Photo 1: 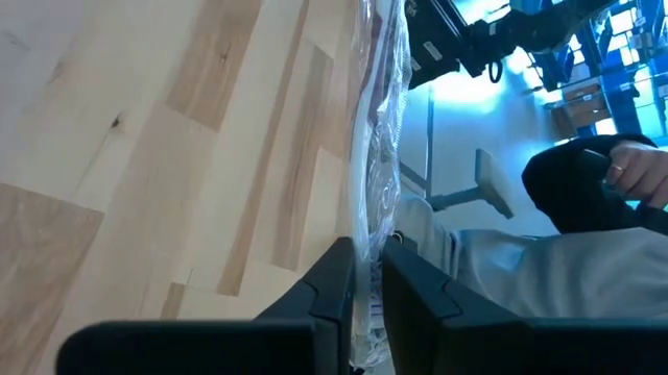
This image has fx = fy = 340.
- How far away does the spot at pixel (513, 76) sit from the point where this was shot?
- Close to 3835 millimetres.
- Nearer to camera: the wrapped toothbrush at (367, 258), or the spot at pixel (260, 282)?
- The nearer one is the wrapped toothbrush at (367, 258).
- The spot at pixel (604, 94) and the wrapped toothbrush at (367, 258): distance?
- That's roughly 4854 millimetres.
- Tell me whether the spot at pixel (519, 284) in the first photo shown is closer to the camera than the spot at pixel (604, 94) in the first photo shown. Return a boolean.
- true
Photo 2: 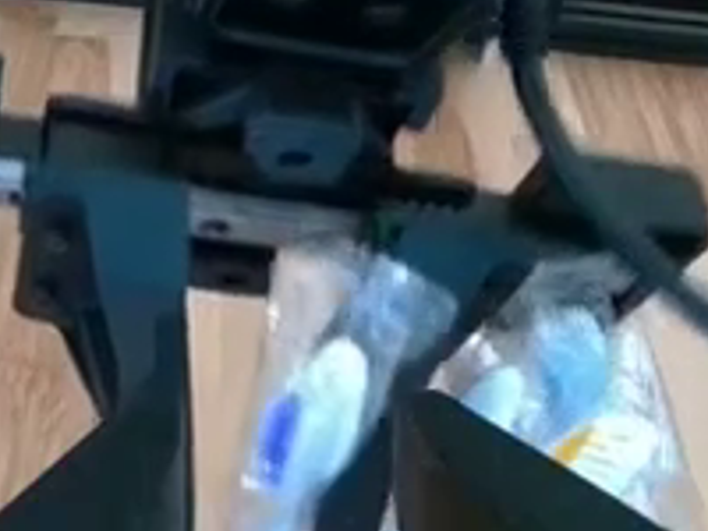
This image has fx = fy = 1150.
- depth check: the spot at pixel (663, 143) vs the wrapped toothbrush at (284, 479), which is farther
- It would be the spot at pixel (663, 143).
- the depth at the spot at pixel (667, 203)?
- About 241 millimetres.
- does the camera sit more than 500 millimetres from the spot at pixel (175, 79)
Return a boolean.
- false
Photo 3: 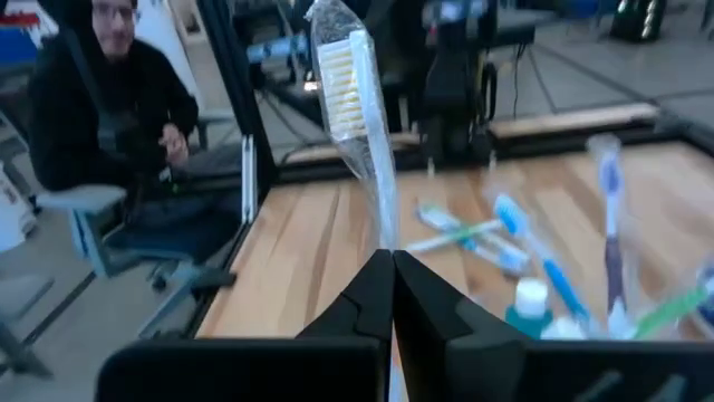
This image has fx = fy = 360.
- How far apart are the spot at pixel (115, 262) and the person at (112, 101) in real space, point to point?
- 815 millimetres
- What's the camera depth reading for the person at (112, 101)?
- Roughly 635 millimetres from the viewpoint.
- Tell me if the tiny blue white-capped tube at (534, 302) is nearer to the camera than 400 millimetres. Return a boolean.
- true
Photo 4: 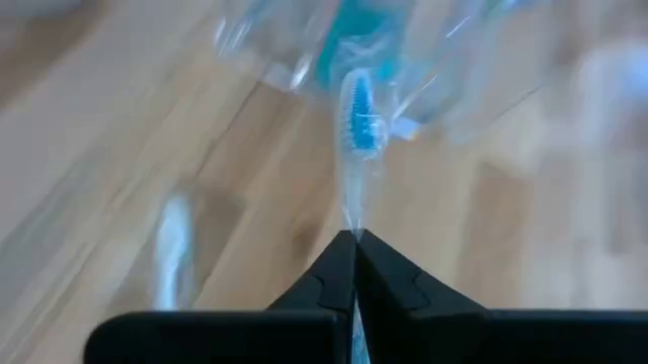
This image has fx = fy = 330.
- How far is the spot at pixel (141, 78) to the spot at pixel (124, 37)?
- Approximately 32 millimetres.
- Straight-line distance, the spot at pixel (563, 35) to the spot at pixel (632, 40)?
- Somewhere around 109 millimetres.
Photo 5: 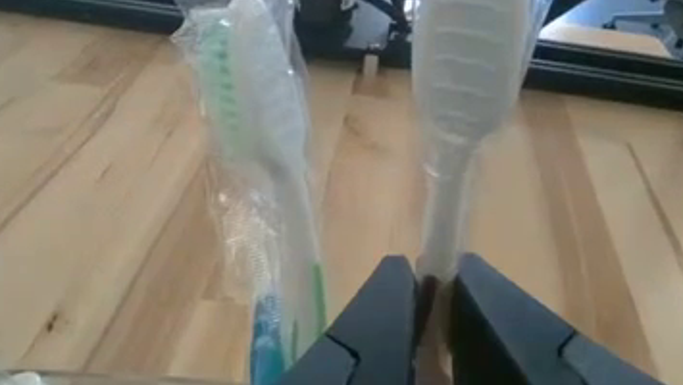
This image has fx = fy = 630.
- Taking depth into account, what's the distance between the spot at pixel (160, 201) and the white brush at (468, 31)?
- Roughly 318 millimetres in a straight line.
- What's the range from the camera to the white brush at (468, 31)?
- It's roughly 71 millimetres from the lens.
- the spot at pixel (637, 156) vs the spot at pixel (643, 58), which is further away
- The spot at pixel (643, 58) is farther.
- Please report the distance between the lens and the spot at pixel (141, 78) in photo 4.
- 194 millimetres.
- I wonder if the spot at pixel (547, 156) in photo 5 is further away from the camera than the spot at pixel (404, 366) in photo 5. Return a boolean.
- true
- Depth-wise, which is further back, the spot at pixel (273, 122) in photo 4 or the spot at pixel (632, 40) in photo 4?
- The spot at pixel (632, 40) in photo 4 is deeper.
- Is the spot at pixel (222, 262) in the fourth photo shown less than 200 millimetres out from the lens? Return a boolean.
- true
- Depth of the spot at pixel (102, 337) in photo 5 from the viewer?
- The spot at pixel (102, 337) in photo 5 sits about 284 millimetres away.
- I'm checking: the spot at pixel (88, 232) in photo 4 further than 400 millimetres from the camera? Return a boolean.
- false
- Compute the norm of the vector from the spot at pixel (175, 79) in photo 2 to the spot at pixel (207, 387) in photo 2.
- 221 millimetres or so.
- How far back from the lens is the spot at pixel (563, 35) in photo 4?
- 339 millimetres, roughly.
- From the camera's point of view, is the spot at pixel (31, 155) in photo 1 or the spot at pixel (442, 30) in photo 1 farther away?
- The spot at pixel (442, 30) in photo 1 lies farther out.
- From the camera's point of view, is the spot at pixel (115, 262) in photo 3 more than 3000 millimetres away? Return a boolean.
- false
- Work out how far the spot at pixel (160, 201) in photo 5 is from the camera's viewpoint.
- Around 366 millimetres.
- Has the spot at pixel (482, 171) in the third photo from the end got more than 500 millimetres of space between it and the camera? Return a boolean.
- true
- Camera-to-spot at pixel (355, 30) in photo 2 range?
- Its depth is about 204 millimetres.
